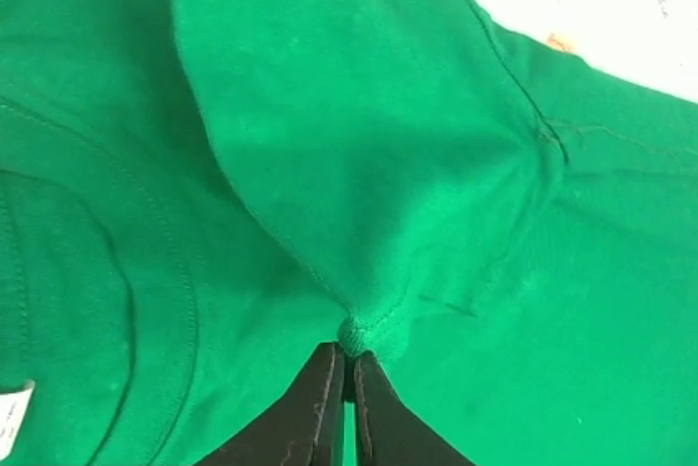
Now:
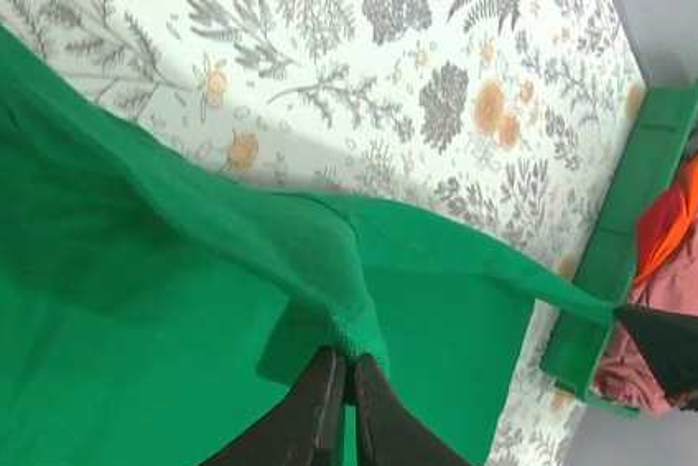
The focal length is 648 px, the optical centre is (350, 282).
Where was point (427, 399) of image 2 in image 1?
[695, 405]
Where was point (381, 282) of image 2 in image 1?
[678, 249]
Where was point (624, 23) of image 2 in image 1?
out of view
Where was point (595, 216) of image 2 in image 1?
out of view
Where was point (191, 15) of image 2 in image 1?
out of view
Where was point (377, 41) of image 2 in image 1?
out of view
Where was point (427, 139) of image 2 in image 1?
out of view
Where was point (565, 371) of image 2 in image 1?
out of view
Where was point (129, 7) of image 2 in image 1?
out of view
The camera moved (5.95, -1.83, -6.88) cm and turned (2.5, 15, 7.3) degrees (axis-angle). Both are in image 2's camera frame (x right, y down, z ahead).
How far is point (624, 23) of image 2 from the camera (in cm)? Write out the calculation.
In image 1: out of view, so can't triangulate
Depth by eye ≈ 63.7 cm
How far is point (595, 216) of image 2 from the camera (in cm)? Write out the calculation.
In image 1: out of view, so can't triangulate
Depth by eye ≈ 71.4 cm
